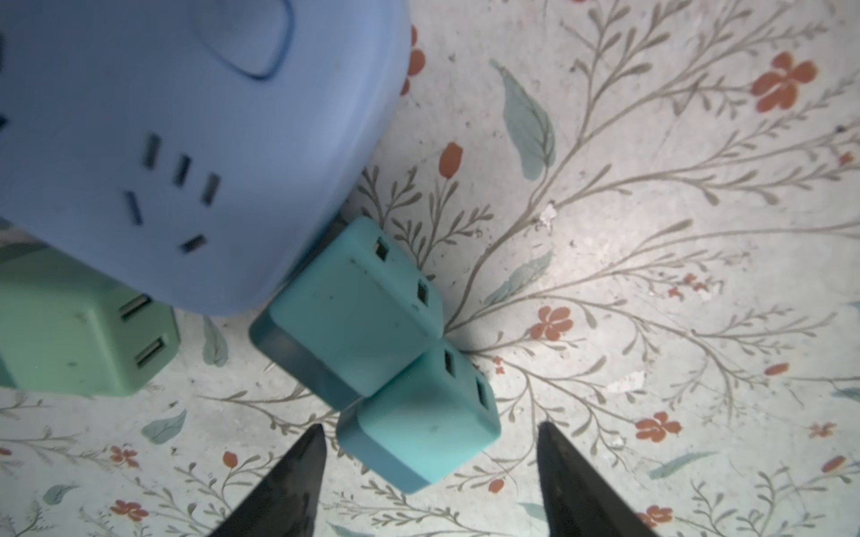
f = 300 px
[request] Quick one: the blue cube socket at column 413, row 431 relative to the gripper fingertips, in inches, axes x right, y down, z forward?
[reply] (-0.2, 0.0, 0.2)
